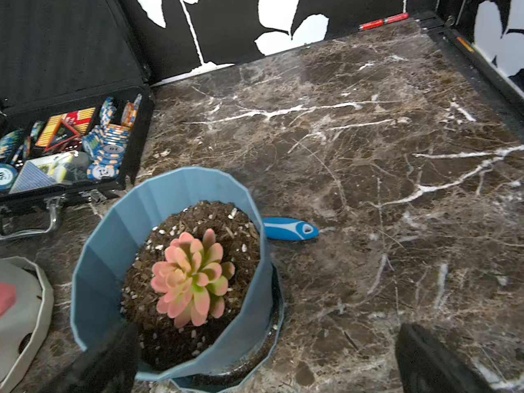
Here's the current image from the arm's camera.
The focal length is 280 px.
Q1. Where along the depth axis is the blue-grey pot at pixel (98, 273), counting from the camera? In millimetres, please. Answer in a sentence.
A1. The depth is 208 mm.

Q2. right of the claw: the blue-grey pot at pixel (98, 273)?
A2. No

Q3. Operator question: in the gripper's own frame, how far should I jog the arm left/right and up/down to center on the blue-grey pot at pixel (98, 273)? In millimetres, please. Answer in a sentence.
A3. Shift 125 mm to the left and 66 mm down.

